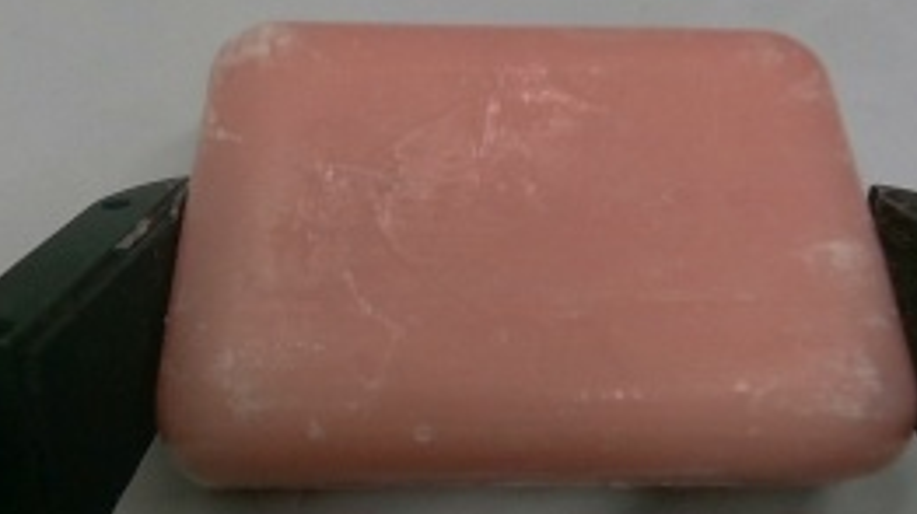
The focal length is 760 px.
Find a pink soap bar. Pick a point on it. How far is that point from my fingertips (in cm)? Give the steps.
Where the fingertips would meet: pixel (516, 225), depth: about 11.4 cm
Pink soap bar: pixel (530, 281), depth: about 7.5 cm
Ahead = object depth - fingertip depth = 7.5 - 11.4 = -3.9 cm
Right of the fingertips: about -0.2 cm
Down from the fingertips: about 0.3 cm
Total distance = sqrt(ahead^2 + right^2 + down^2) = sqrt((-3.9)^2 + (-0.2)^2 + 0.3^2) = 3.9 cm
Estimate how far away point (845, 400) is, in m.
0.071
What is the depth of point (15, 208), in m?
0.111
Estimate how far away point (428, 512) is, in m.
0.093
